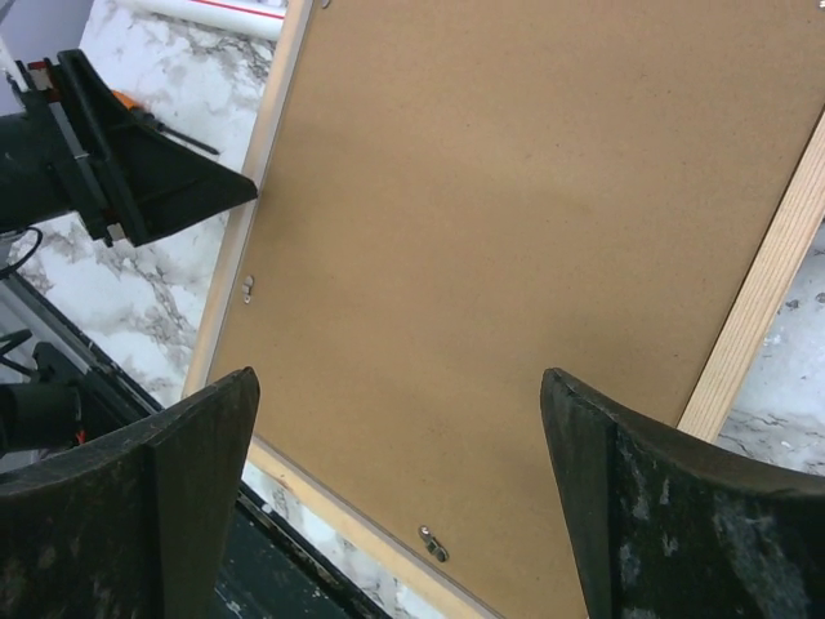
> Given the gripper's current pointing direction, how far ahead of the fingertips is the brown backing board at (529, 187)? Roughly is fine. Use a full sentence.
The approach depth from the fingertips to the brown backing board at (529, 187) is about 14 cm.
> In the left-right direction, how far is the brown backing board at (529, 187) from the fingers? Roughly is fine. Use a full sentence.
The left/right gap between the gripper fingers and the brown backing board at (529, 187) measures 7 cm right.
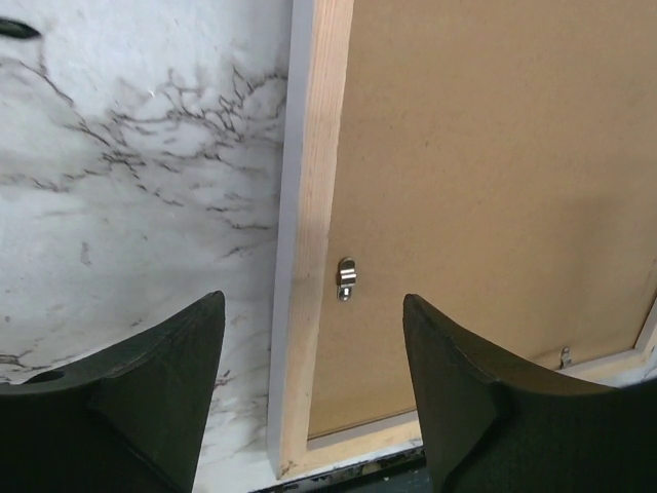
> Given the gripper's current pointing direction, how far ahead of the fingertips is the brown backing board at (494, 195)? Roughly is fine. Use a full sentence.
The approach depth from the fingertips to the brown backing board is about 8 cm.
> In the left-right direction, how far is the brown backing board from the fingers? Roughly is fine. Use a full sentence.
The left/right gap between the gripper fingers and the brown backing board measures 9 cm right.
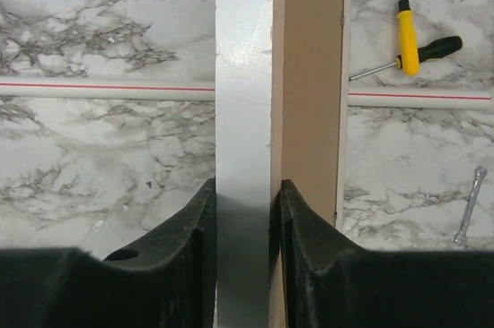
> Given the gripper's current pointing direction, how far ahead of the fingertips is the screwdriver at (410, 52)? Roughly is fine. Use a full sentence.
The approach depth from the fingertips to the screwdriver at (410, 52) is about 28 cm.
> In the left-right direction, how far is the screwdriver at (410, 52) from the fingers? Roughly is fine. Use a full sentence.
The left/right gap between the gripper fingers and the screwdriver at (410, 52) measures 18 cm right.
